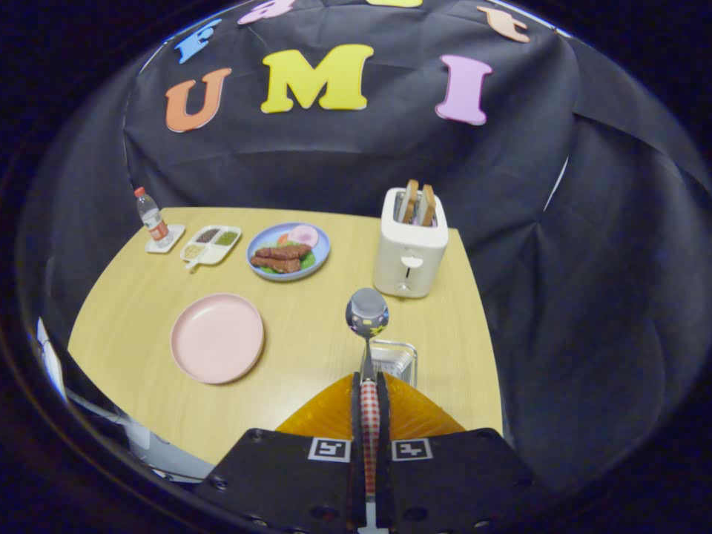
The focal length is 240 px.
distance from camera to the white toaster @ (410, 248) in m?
0.399
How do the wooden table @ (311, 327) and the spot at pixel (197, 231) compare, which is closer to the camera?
wooden table @ (311, 327)
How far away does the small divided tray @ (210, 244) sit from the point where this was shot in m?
0.580
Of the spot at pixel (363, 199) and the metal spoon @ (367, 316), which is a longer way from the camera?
spot at pixel (363, 199)
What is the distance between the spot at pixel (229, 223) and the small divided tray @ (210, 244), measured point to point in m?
0.136
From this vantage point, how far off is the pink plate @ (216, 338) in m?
0.390
